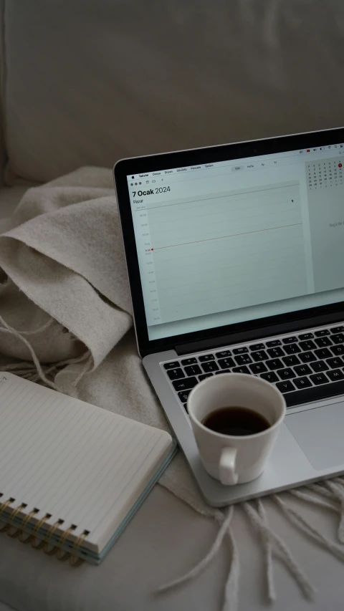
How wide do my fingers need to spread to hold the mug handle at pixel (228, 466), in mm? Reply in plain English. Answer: The true width of the mug handle at pixel (228, 466) is 12 millimetres.
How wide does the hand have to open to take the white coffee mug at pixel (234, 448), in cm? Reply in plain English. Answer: From the image, the width of the white coffee mug at pixel (234, 448) is estimated at 7.7 centimetres.
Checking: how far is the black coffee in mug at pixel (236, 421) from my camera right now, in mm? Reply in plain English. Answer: The black coffee in mug at pixel (236, 421) appears at a camera distance of 725 millimetres.
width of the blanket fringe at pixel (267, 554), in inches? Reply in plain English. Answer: The true width of the blanket fringe at pixel (267, 554) is 0.3 inches.
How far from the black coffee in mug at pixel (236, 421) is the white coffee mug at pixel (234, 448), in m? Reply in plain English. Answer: The distance of the white coffee mug at pixel (234, 448) from the black coffee in mug at pixel (236, 421) is about 0.059 metres.
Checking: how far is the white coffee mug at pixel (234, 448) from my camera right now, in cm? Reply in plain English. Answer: The z-distance from the camera to the white coffee mug at pixel (234, 448) is 66.8 centimetres.
